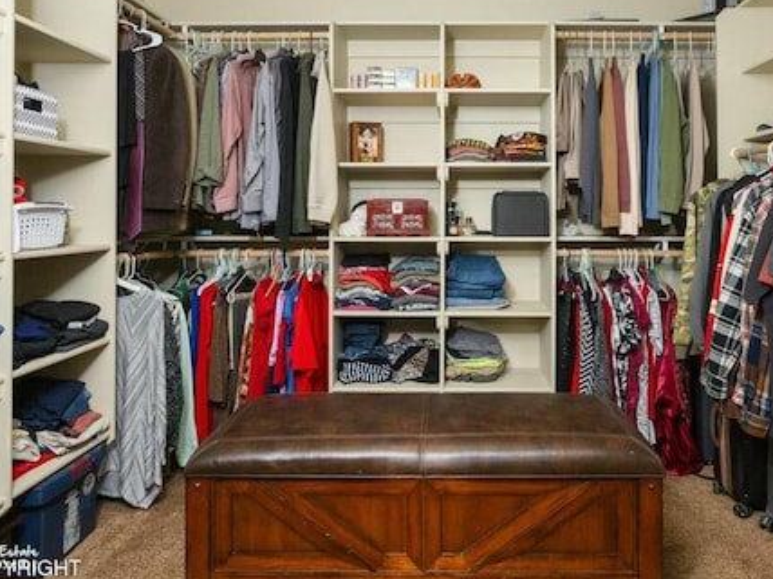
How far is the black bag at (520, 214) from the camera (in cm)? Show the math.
Opposite edges: (491, 213), (550, 213)
Real span ≈ 28.4 cm
Apparent span = 550 - 491 = 59 px
Focal length ≈ 560 px
Depth = focal length × real span / apparent span = 560 × 28.4 / 59 = 269.6 cm
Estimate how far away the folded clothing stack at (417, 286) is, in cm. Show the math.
Opposite edges: (414, 255), (414, 311)
Real span ≈ 26.7 cm
Apparent span = 311 - 255 = 56 px
Depth = focal length × real span / apparent span = 560 × 26.7 / 56 = 267.0 cm
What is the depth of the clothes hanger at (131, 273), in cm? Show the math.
Opposite edges: (120, 253), (134, 292)
Real span ≈ 18.2 cm
Apparent span = √((134 - 120)² + (292 - 253)²) = 41 px
Depth = focal length × real span / apparent span = 560 × 18.2 / 41 = 248.6 cm
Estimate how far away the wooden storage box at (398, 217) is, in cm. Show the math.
Opposite edges: (366, 217), (430, 217)
Real span ≈ 30.6 cm
Apparent span = 430 - 366 = 64 px
Depth = focal length × real span / apparent span = 560 × 30.6 / 64 = 267.8 cm
